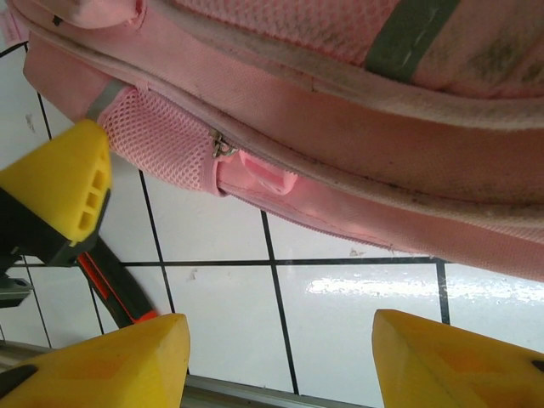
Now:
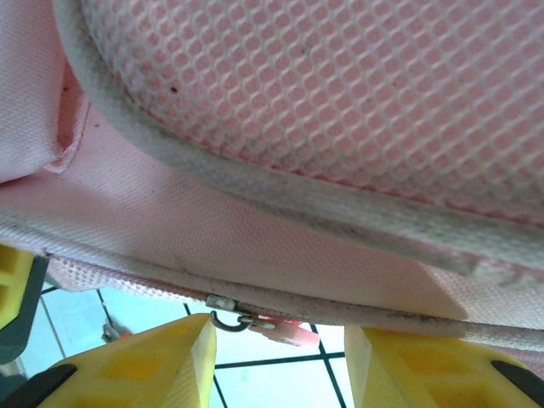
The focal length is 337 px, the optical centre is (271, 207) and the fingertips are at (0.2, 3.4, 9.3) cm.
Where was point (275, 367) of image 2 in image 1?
[224, 270]
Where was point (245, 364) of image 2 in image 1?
[195, 263]
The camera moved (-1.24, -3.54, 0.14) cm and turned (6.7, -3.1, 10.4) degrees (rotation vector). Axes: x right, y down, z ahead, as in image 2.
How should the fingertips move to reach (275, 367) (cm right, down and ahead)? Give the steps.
In image 1: (224, 270)
Lens distortion: small
Corrected for the turn = (224, 270) rotated by (-6.7, 3.1, -10.4) degrees = (257, 317)
Parallax in y = 317 − 367 = -50 px
Pixels from centre = 317 − 207 = 110 px
Depth = (focal length × move down − pixels from centre × move ahead) ÷ parallax = (337 × (-3.54) − 110 × 0.14) ÷ (-50) = (-1192.98 − 15.4) ÷ (-50) = -1208.38 ÷ (-50) = 24.2 cm
Right of the camera = (x − centre x) × depth ÷ focal length = (275 − 271) × 24.2 ÷ 337 = 0.3 cm
Down from the camera = (y − centre y) × depth ÷ focal length = (367 − 207) × 24.2 ÷ 337 = 11.5 cm
Offset = (right, down, depth) − fingertips = (0.3, 11.5, 24.2) − (0.2, 3.4, 9.3) = (0.1, 8.1, 14.9) cm
Between the fingers? no
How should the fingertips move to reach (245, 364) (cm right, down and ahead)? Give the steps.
In image 1: (195, 263)
Lens distortion: small
Corrected for the turn = (195, 263) rotated by (-6.7, 3.1, -10.4) degrees = (227, 315)
Parallax in y = 315 − 364 = -49 px
Pixels from centre = 315 − 207 = 108 px
Depth = (focal length × move down − pixels from centre × move ahead) ÷ parallax = (337 × (-3.54) − 108 × 0.14) ÷ (-49) = (-1192.98 − 15.12) ÷ (-49) = -1208.1 ÷ (-49) = 24.7 cm
Right of the camera = (x − centre x) × depth ÷ focal length = (245 − 271) × 24.7 ÷ 337 = -1.9 cm
Down from the camera = (y − centre y) × depth ÷ focal length = (364 − 207) × 24.7 ÷ 337 = 11.5 cm
Offset = (right, down, depth) − fingertips = (-1.9, 11.5, 24.7) − (0.2, 3.4, 9.3) = (-2.1, 8.1, 15.4) cm
Between the fingers? no
